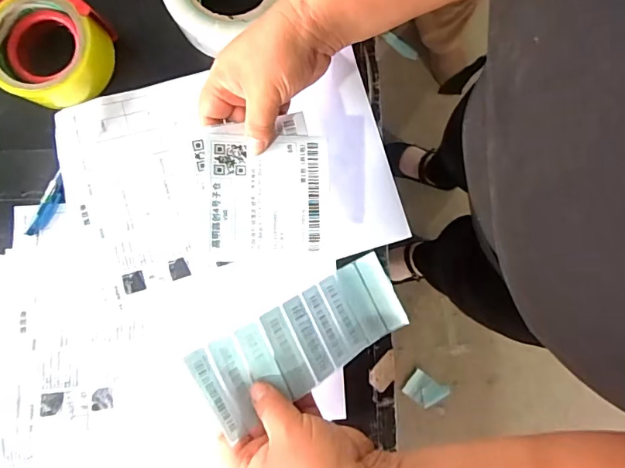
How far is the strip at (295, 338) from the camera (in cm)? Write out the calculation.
Endpoints: (199, 397), (383, 269)
Actual size: about 18.8 cm
Size in pixels = sqrt((383 - 199)^2 + (397 - 269)^2) = 224 px
Focal length: about 470 px
Distance from the camera = focal length * actual size / size in pixels = 470 * 18.8 / 224 = 39.4 cm
